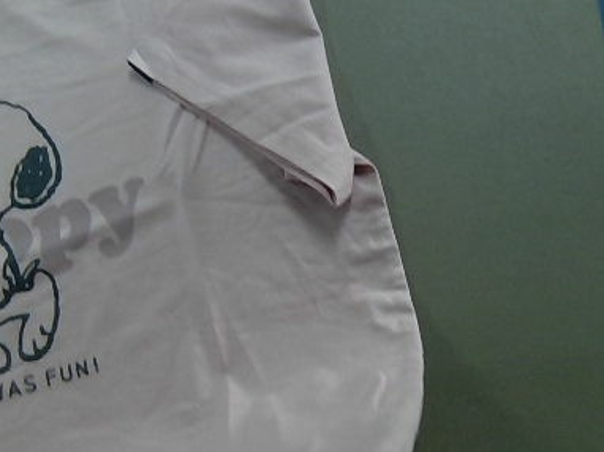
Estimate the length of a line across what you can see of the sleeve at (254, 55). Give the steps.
Actual span ≈ 10.4 cm
Edge pixels: (153, 82), (322, 38)
Span in the image = √((322 - 153)² + (82 - 38)²) = 175 px
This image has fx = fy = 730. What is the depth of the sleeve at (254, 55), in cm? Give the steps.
Depth = focal length × actual span / span in the image = 730 × 10.4 / 175 = 43.4 cm
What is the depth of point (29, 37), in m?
0.462
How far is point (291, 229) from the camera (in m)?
0.405
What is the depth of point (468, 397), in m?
0.398
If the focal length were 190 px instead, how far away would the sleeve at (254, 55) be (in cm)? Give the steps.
Depth = focal length × actual span / span in the image = 190 × 10.4 / 175 = 11.3 cm
